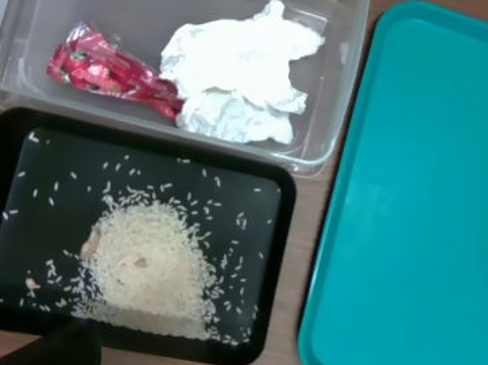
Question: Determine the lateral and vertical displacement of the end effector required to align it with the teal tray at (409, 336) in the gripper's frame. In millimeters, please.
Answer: The in-plane displacement from the gripper axis to the teal tray at (409, 336) amounts to 104 millimeters right and 265 millimeters down.

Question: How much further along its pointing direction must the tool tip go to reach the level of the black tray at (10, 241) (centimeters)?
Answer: Around 27 centimeters forward.

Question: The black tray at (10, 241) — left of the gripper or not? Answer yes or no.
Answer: yes

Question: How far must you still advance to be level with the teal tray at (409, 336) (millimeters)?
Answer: Estimated 274 millimeters.

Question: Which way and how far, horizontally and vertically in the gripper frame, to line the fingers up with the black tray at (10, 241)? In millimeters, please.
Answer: The gripper should go 276 millimeters left and 146 millimeters down.

